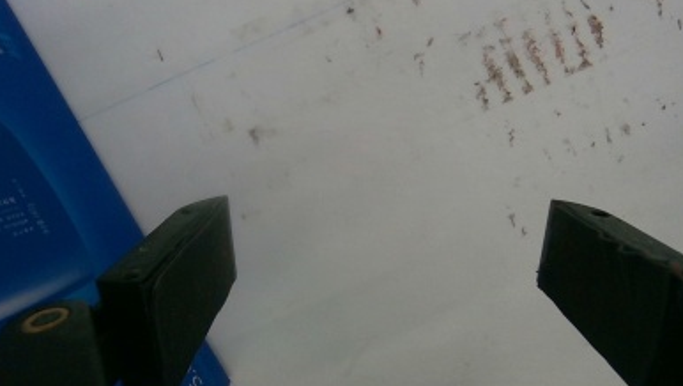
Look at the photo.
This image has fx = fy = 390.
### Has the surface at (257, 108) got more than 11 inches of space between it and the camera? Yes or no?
No.

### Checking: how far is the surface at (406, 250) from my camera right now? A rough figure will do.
8 inches.

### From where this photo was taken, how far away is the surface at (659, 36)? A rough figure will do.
8 inches.

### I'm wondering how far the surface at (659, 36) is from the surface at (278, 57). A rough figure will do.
8 inches.

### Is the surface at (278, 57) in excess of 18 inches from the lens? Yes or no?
No.

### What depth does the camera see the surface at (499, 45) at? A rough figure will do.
8 inches.

